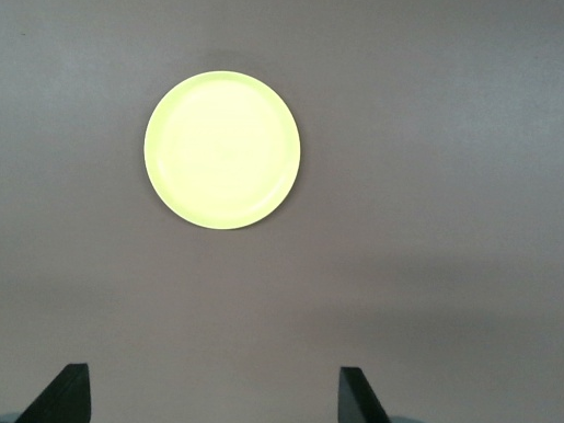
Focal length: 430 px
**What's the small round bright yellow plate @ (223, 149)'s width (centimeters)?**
18.8 cm.

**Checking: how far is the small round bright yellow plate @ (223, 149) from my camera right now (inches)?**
20.3 in.

